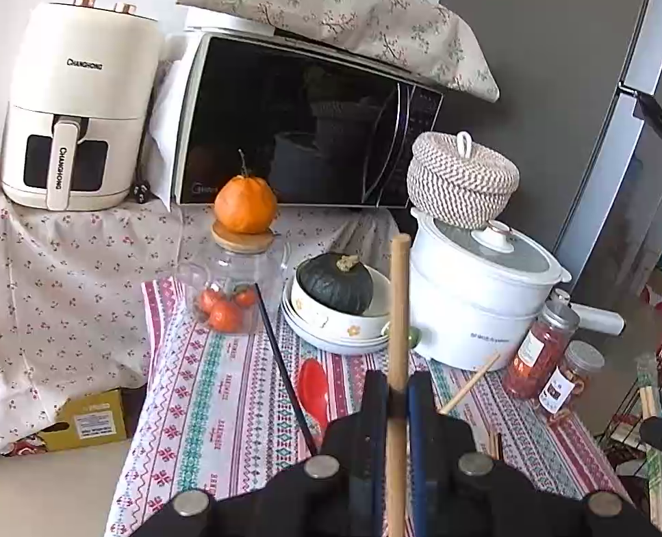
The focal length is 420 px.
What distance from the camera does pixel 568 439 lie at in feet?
1.603

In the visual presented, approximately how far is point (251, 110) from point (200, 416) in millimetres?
402

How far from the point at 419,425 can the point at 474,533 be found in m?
0.031

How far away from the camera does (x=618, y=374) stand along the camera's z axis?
1242 millimetres

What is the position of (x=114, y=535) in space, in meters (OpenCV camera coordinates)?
(-0.191, 0.217, 0.266)

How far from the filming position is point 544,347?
0.513 metres

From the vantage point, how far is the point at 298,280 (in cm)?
55.9

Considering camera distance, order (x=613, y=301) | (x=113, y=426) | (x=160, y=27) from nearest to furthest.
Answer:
(x=160, y=27), (x=113, y=426), (x=613, y=301)

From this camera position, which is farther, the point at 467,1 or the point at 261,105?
the point at 467,1

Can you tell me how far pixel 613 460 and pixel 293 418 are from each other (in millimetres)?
587

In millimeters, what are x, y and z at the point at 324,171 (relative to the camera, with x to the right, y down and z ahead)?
(-14, -161, 690)

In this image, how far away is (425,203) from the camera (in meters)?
0.600

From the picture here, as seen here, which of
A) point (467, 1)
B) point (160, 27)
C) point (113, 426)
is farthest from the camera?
point (467, 1)

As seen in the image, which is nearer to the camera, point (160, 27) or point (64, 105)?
point (64, 105)

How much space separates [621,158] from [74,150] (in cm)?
85.5

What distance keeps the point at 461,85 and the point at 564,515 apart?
0.745 meters

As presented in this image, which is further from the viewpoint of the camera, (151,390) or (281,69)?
(281,69)

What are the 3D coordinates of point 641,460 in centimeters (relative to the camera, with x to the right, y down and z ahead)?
(51.3, 33.1, 51.3)

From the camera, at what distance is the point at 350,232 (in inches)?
32.44

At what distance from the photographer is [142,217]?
59.5 cm

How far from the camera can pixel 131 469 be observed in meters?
0.333

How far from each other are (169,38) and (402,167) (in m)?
0.474

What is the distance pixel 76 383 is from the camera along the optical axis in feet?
1.856
